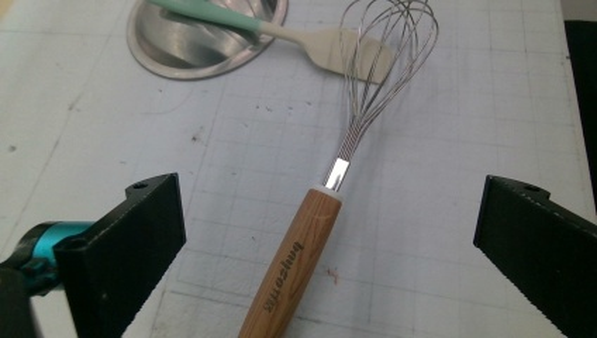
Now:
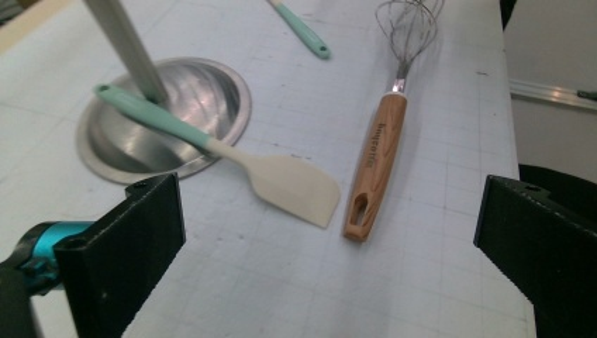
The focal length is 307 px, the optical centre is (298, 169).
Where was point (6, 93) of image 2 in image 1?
[46, 22]
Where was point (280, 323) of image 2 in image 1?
[361, 161]
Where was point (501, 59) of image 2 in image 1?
out of view
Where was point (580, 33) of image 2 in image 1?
out of view
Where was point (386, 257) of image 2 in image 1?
[444, 97]
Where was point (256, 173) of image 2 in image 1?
[311, 45]
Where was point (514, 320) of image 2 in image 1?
[566, 127]
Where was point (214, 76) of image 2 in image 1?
out of view
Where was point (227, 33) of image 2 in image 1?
out of view
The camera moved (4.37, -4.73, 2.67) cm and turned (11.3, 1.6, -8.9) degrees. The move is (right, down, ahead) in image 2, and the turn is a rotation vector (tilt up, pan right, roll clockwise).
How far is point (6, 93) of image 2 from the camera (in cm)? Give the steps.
In image 1: (46, 22)
Lens distortion: small
Without the rotation = (46, 22) rotated by (-11.3, -1.6, 8.9) degrees = (73, 54)
Shift in x = 73 − 6 = 67 px
Pixels from centre = 73 − 298 = -225 px
Depth = (focal length × move right − pixels from centre × move ahead) / shift = (307 × 4.37 − (-225) × 2.67) / 67 = (1341.59 − (-600.75)) / 67 = 1942.34 / 67 = 29.0 cm
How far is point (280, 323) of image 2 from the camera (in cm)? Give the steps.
In image 1: (361, 161)
Lens distortion: small
Without the rotation = (361, 161) rotated by (-11.3, -1.6, 8.9) degrees = (349, 231)
Shift in y = 231 − 323 = -92 px
Pixels from centre = 231 − 169 = 62 px
Depth = (focal length × move down − pixels from centre × move ahead) / shift = (307 × (-4.73) − 62 × 2.67) / (-92) = (-1452.11 − 165.54) / (-92) = -1617.65 / (-92) = 17.6 cm
